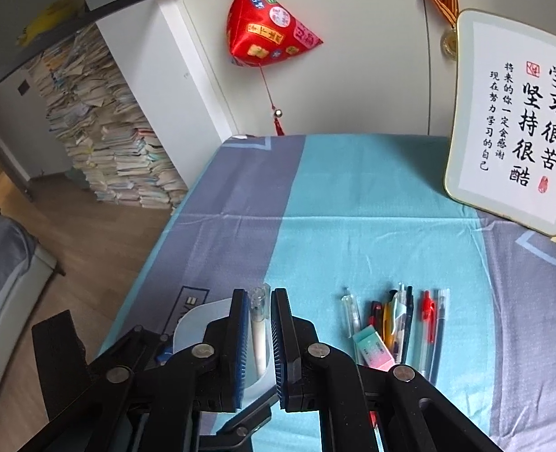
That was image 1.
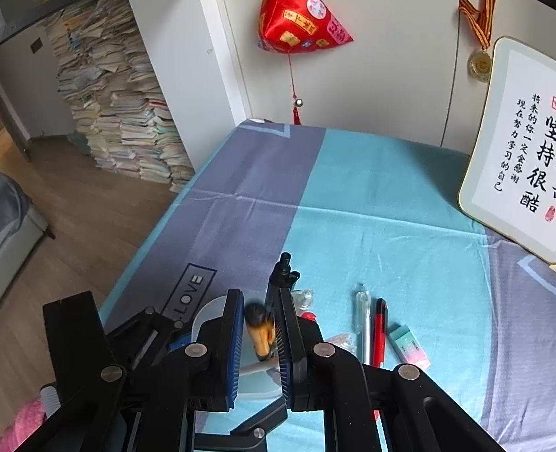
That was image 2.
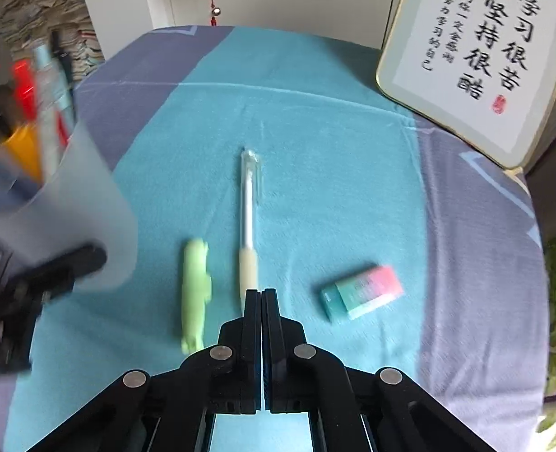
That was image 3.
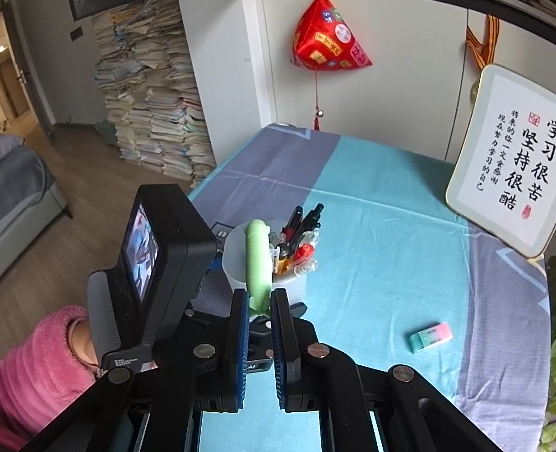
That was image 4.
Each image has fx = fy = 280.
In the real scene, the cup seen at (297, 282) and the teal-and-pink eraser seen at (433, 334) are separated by 0.163 m, point to point.
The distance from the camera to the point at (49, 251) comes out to 1.073 m.
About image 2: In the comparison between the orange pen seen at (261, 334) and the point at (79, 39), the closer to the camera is the orange pen seen at (261, 334).
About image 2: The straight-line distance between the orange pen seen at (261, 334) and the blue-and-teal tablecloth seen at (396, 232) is 0.235 m.
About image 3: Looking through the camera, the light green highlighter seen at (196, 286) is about 0.149 m away.
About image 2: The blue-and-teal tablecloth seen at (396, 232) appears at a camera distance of 0.308 m.
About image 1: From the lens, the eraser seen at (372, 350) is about 0.205 m away.
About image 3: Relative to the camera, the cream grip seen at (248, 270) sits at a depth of 0.162 m.
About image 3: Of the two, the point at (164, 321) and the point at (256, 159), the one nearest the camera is the point at (164, 321).
